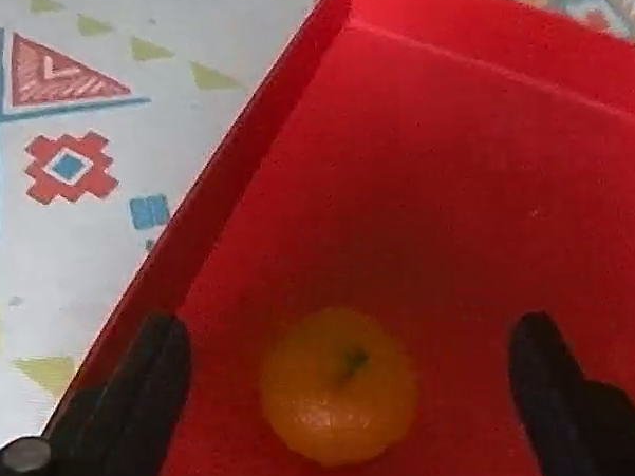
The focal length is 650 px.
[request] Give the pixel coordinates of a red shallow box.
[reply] (566, 119)
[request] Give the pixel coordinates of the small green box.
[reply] I can't answer that: there isn't a small green box in the photo.
